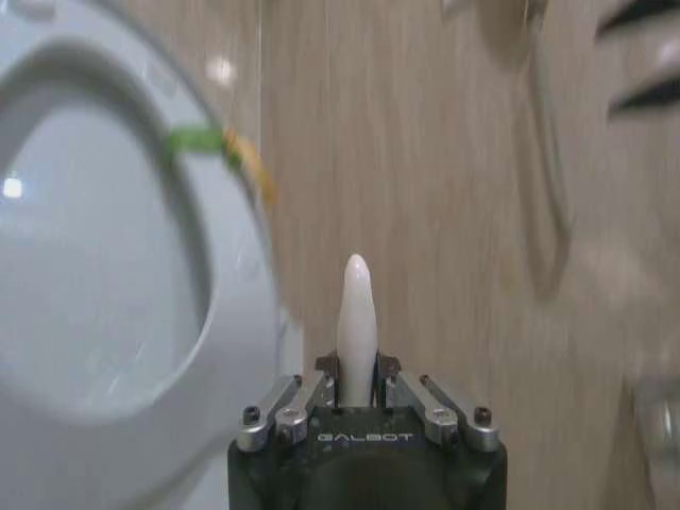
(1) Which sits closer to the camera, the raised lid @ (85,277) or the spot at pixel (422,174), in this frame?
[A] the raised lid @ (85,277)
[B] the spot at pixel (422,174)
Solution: A
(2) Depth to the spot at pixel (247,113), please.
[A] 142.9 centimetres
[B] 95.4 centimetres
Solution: B
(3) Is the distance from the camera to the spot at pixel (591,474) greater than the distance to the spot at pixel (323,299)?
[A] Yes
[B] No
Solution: B
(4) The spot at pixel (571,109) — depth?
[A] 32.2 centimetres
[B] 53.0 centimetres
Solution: B
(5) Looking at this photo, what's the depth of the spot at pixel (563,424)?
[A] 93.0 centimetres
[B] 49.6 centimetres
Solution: B
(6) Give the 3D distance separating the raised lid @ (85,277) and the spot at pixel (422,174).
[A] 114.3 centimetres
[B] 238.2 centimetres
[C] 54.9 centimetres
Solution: C
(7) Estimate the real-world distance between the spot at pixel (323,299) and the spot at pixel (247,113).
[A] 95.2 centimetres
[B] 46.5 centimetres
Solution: B
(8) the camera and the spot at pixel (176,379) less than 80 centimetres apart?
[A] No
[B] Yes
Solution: B
